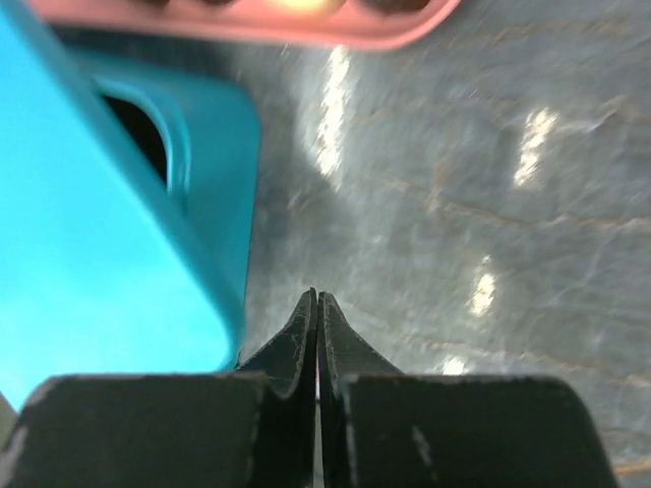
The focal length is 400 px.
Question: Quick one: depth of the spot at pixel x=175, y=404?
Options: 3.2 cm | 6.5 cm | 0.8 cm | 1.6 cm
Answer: 3.2 cm

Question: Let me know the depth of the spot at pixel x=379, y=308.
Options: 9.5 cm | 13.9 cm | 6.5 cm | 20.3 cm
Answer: 20.3 cm

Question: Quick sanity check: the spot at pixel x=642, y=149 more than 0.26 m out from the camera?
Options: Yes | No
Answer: No

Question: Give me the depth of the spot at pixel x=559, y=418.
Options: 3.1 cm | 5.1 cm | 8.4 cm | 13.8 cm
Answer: 3.1 cm

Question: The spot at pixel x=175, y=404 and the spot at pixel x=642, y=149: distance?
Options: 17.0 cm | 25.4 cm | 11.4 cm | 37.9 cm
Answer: 17.0 cm

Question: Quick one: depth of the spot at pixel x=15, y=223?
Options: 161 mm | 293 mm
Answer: 161 mm

